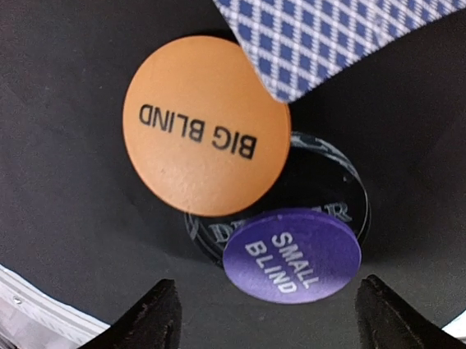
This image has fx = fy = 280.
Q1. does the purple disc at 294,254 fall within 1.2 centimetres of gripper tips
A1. no

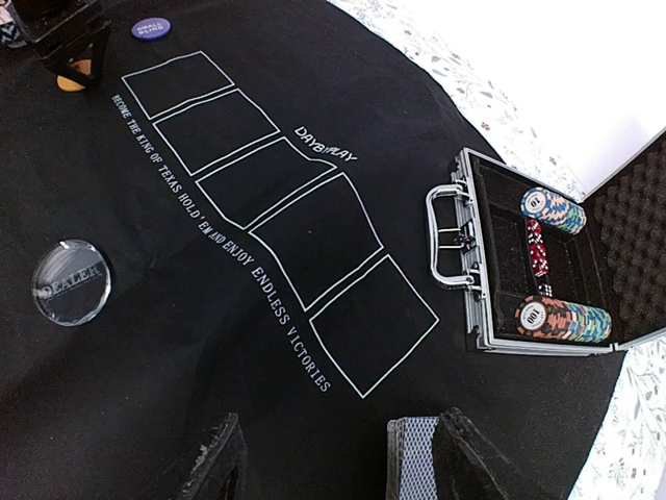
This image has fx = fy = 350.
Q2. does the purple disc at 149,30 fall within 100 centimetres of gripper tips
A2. yes

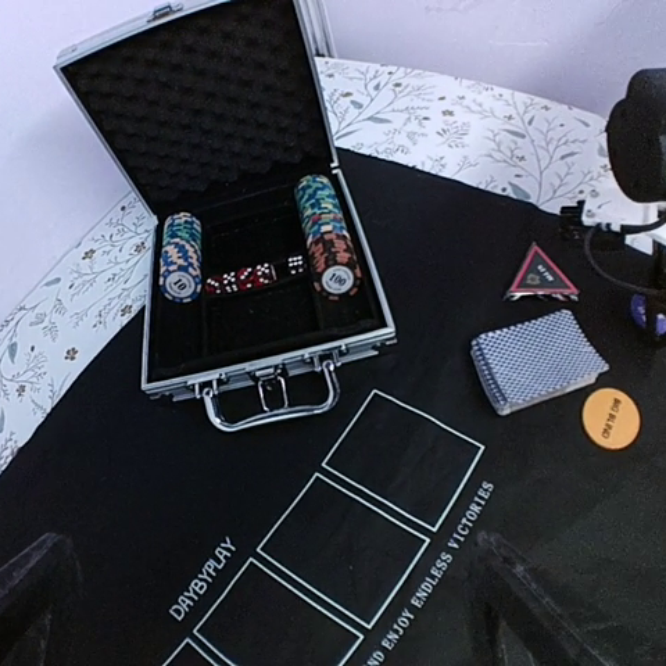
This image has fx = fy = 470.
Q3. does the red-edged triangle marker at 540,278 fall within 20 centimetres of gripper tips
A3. no

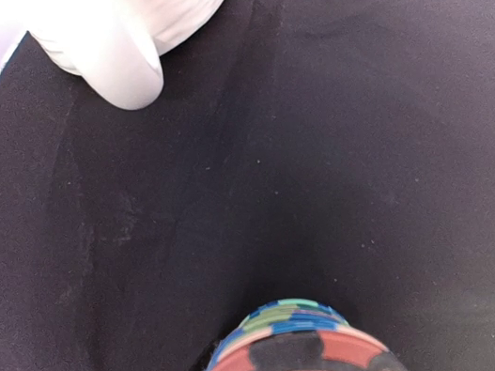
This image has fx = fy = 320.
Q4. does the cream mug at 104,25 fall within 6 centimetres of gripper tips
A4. no

